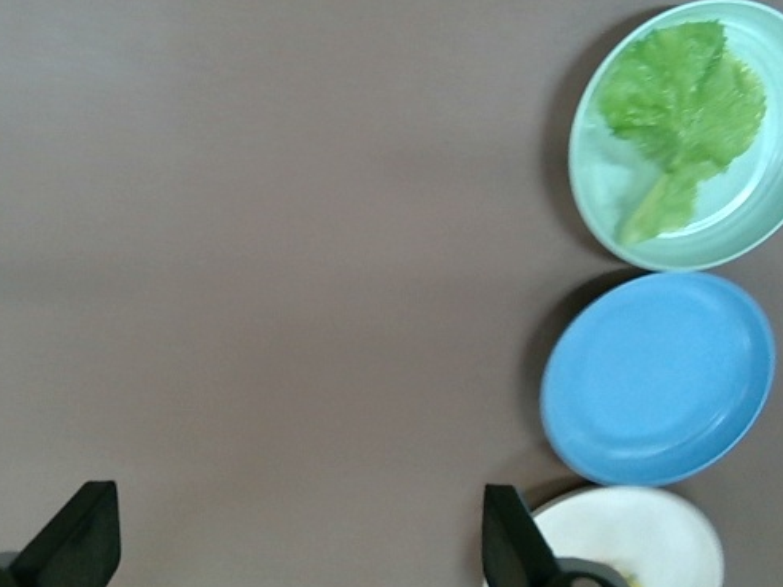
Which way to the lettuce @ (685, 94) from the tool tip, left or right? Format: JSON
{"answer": "right"}
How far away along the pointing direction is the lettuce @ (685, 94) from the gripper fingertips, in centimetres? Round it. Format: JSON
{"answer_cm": 31}
